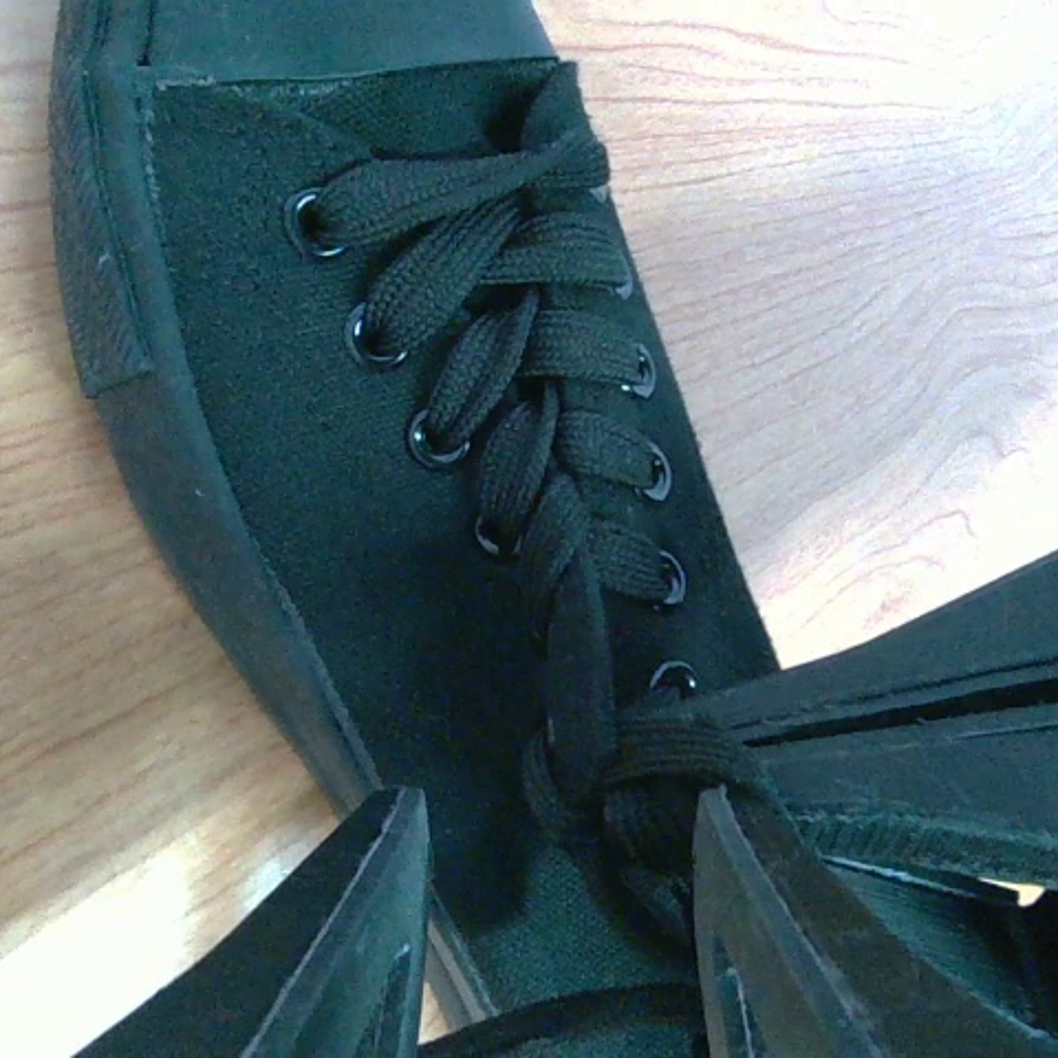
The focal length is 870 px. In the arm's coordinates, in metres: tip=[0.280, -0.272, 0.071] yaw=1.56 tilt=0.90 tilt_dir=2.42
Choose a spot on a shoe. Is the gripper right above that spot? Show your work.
Shoe: at (373, 362)
Spot straight below the gripper: (428, 819)
Offset right in the picture ≈ -0.014 m
Offset up in the picture ≈ 0.062 m
Picture right, in the arm's axes = (cos(yaw), sin(yaw)) = (cos(1.56), sin(1.56)) = (0.011, 1.000)
Picture up, in the arm's axes = (-sin(yaw), cos(yaw)) = (-1.000, 0.011)
Move = offset right × picture right + offset up × picture up = -0.014 × (0.011, 1.000) + 0.062 × (-1.000, 0.011) = (-0.062, -0.013) m
Target = tip + move = (0.280, -0.272) + (-0.062, -0.013) = (0.218, -0.285) m
Length of the move = √((-0.062)² + (-0.013)²) = 0.063 m
Lined up (within 0.02 m)? 0.063 ≥ 0.02, so no
